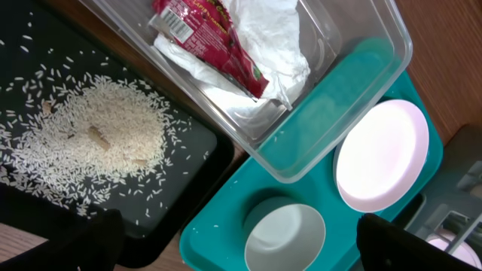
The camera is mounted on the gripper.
<question>how far away is the black tray @ (28, 213) from the camera in this shot
In meters, please.</question>
<answer>0.255</answer>
<question>Is the white bowl @ (380, 153) within a radius of 0.79 metres around the gripper fingertips?</question>
<answer>yes</answer>
<question>In this wrist-cam shot, is the black tray @ (28, 213) on the left or the right side of the fingers?</question>
<answer>left</answer>
<question>Find the left/right offset of the small white cup @ (285, 229) relative to the tips of the gripper. In meters, please. Count right as positive.</question>
<answer>0.066</answer>
<question>Point the gripper at the small white cup @ (285, 229): going by the camera picture, up or down?</question>
<answer>down</answer>
<question>What forward distance along the gripper's axis separates the fingertips from the small white cup @ (285, 229) (meters)?</question>
<answer>0.199</answer>
